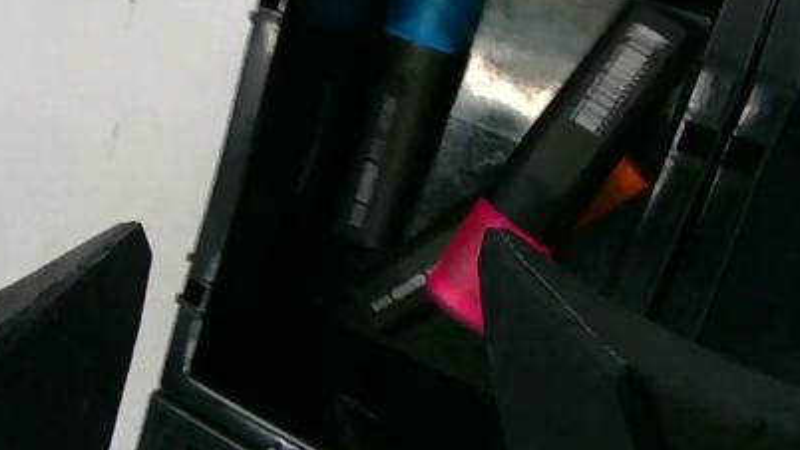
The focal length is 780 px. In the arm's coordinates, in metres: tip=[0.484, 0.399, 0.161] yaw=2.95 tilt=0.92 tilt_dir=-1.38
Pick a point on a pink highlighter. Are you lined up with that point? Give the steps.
Pink highlighter: at (572, 148)
Going straight down, the gripper lands at: (475, 191)
Error right in the picture ≈ 0.031 m
Error up in the picture ≈ 0.014 m
Picture right, in the arm's axes = (cos(yaw), sin(yaw)) = (cos(2.95), sin(2.95)) = (-0.982, 0.190)
Picture up, in the arm's axes = (-sin(yaw), cos(yaw)) = (-0.190, -0.982)
Move = error right × picture right + error up × picture up = 0.031 × (-0.982, 0.190) + 0.014 × (-0.190, -0.982) = (-0.033, -0.008) m
Goal = tip + move = (0.484, 0.399) + (-0.033, -0.008) = (0.451, 0.391) m
Distance to move = √((-0.033)² + (-0.008)²) = 0.034 m
Lined up (within 0.02 m)? 0.034 ≥ 0.02, so no
